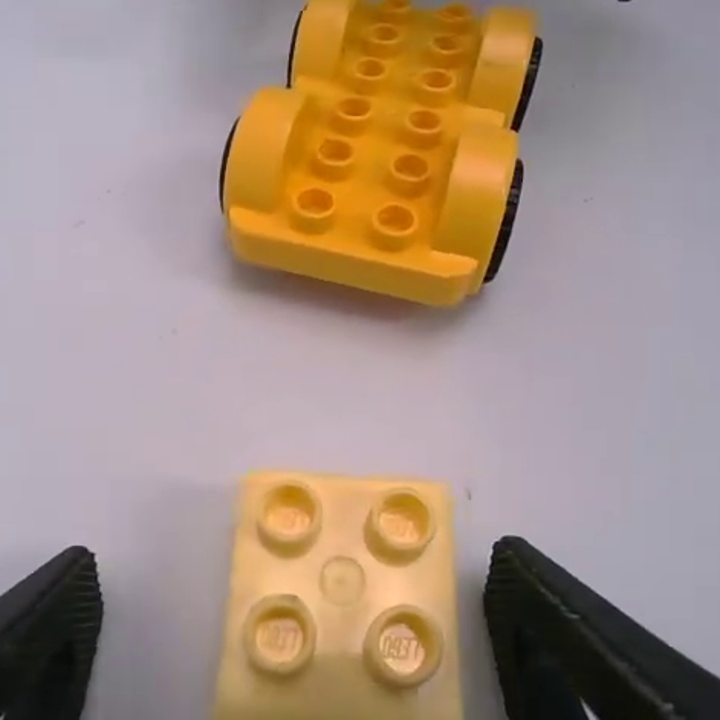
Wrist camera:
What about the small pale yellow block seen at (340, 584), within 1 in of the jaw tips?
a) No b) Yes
b
